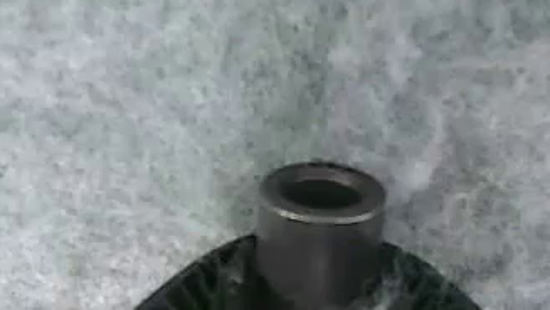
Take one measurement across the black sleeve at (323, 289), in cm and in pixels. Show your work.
True size ≈ 1.8 cm
Endpoints: (251, 281), (367, 295)
Apparent size = √((367 - 251)² + (295 - 281)²) = 117 px
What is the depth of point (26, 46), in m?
0.11
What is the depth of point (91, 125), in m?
0.12
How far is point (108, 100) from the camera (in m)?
0.12
